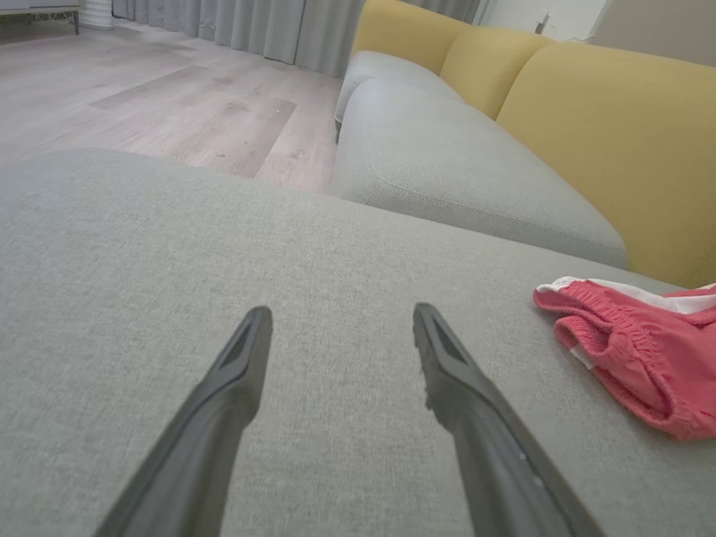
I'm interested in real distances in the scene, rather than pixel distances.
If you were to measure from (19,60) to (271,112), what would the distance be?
1220mm

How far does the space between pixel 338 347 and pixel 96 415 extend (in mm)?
132

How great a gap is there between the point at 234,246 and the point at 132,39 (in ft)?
10.399

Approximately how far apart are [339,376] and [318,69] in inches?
150.14

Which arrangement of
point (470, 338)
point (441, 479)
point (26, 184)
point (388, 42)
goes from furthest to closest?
point (388, 42), point (26, 184), point (470, 338), point (441, 479)

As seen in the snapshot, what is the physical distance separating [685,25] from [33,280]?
5.675ft

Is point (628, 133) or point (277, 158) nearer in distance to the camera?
point (628, 133)

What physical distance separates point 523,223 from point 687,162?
36.2cm

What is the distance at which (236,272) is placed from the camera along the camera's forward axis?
0.858ft

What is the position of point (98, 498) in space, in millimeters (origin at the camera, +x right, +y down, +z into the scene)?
(-107, 94, 136)

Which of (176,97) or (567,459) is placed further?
(176,97)

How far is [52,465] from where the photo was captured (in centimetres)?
14.0

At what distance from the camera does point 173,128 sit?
1434mm

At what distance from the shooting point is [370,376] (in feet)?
0.713

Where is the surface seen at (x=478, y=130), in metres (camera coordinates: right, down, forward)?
(0.338, -0.388, 1.055)

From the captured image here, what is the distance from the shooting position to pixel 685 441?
0.804 feet

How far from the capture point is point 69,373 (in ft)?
0.561

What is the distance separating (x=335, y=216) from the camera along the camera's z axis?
0.380 meters

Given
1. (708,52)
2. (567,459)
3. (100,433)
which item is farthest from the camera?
(708,52)

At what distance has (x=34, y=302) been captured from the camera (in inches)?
7.80

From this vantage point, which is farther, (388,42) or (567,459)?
(388,42)

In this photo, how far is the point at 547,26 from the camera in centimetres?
201.3

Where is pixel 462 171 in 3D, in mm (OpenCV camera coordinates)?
(198, -183, 709)
